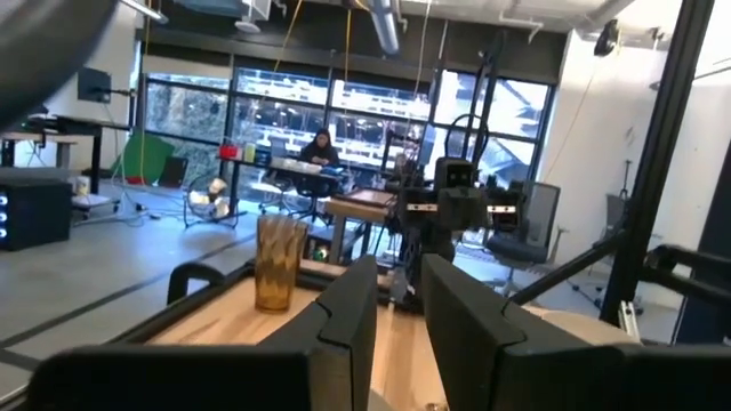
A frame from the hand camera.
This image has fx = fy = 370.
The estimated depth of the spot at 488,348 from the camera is 0.2 ft.
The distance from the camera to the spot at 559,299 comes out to 11.3 ft.
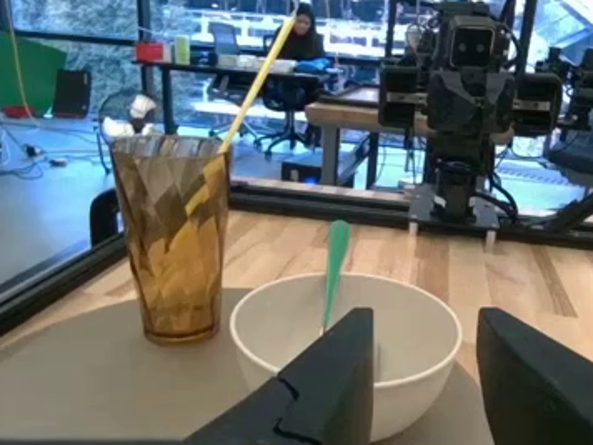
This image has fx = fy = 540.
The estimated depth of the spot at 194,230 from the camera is 1.4 ft.
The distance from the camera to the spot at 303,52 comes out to 12.6 ft.
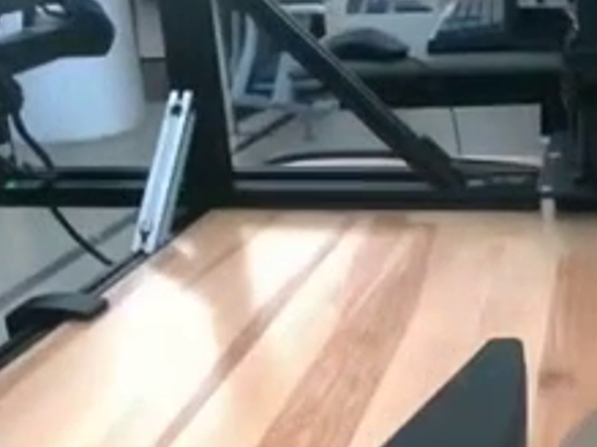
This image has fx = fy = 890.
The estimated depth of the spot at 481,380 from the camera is 0.3 ft.
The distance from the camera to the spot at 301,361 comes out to 1.7 ft.
